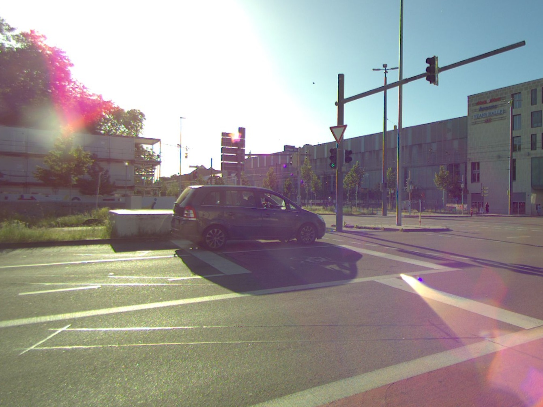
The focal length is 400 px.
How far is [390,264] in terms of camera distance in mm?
8016

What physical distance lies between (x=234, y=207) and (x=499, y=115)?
68.6 meters

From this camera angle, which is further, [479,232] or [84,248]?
[479,232]

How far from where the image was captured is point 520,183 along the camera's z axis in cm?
6106

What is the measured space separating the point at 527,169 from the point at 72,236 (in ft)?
222

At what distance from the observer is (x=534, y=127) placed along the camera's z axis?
194ft

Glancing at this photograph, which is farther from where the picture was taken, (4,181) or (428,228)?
(4,181)

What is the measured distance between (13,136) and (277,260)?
1733 inches

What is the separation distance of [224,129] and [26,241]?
23.3 metres

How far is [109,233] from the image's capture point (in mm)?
12263

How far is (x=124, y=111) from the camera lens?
68293 mm

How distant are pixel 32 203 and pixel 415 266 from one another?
32.2 metres

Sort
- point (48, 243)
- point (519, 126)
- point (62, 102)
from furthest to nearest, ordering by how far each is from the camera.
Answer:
point (519, 126) > point (62, 102) > point (48, 243)

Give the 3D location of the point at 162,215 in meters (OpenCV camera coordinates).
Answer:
(-2.55, 0.26, 9.85)

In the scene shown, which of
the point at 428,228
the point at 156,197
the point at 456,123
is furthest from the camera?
the point at 456,123

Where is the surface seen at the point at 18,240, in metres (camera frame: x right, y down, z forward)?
(-6.37, 0.89, 11.04)

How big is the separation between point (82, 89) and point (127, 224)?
47.6 meters

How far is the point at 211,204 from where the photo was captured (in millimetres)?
10410

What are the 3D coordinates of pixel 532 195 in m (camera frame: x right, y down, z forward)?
(42.54, -1.23, 60.63)

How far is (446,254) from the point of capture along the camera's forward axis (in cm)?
935

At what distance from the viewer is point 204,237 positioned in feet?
34.1

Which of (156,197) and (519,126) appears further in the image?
(519,126)

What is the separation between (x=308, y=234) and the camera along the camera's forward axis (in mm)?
13272
